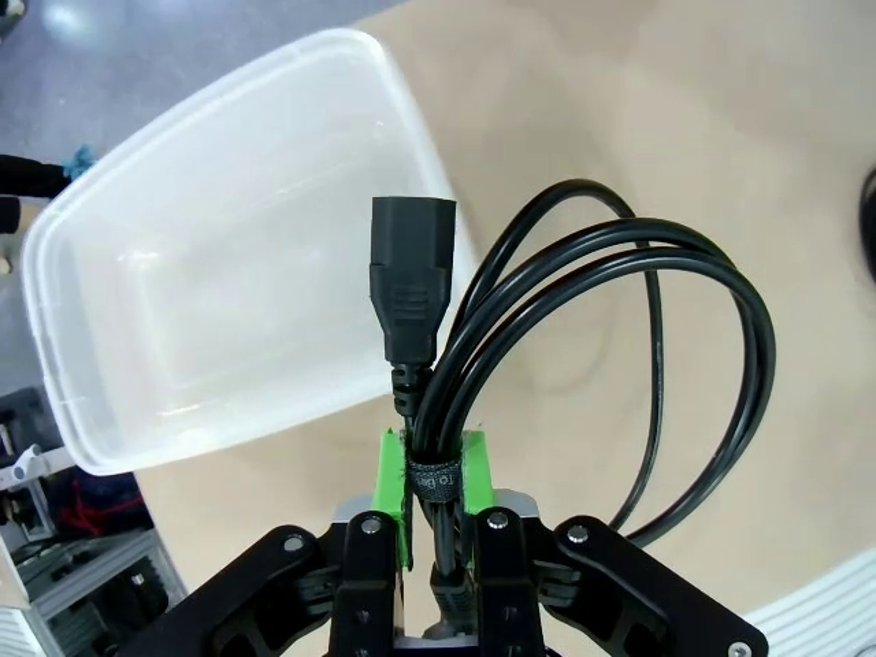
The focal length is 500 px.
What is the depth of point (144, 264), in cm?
39.0
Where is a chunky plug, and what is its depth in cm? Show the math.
Position in the image: (409, 281)
Opposite edges: (406, 424), (414, 197)
Size in pixels = √((414 − 406)² + (424 − 197)²) = 227 px
Physical size ≈ 6.3 cm
Distance = focal length × physical size ÷ size in pixels = 500 × 6.3 ÷ 227 = 13.9 cm
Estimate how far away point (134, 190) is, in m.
0.30
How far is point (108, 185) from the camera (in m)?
0.28
